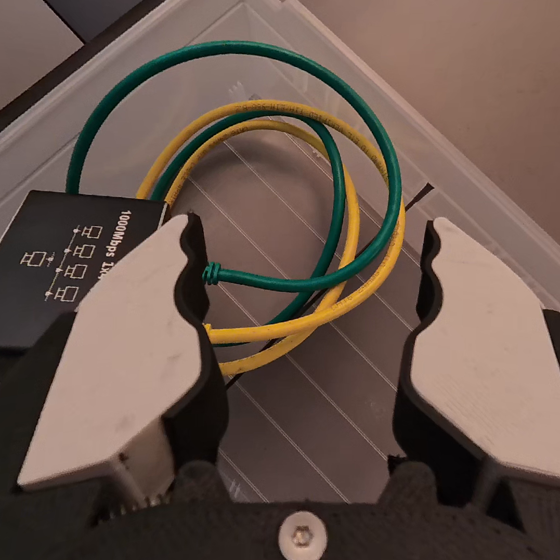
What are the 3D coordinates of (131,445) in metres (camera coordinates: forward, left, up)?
(0.068, 0.022, -0.025)

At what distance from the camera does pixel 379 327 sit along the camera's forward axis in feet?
0.891

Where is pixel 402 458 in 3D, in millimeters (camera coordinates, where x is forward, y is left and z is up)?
(263, -77, -109)

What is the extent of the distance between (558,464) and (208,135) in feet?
0.796

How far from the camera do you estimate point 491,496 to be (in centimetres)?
6.2

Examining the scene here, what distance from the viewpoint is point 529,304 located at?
8.6 centimetres

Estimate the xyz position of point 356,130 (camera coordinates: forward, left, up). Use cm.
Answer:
(21.2, -4.1, 7.9)

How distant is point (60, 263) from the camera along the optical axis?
179 millimetres

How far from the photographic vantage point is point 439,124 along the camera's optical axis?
11.00 inches

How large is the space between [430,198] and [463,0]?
18.9 cm

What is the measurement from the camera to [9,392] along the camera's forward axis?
0.078m

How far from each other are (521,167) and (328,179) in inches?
5.37

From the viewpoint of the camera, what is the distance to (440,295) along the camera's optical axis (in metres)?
0.090

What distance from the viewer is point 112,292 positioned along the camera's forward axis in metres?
0.098

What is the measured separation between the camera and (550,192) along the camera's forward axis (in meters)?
0.272
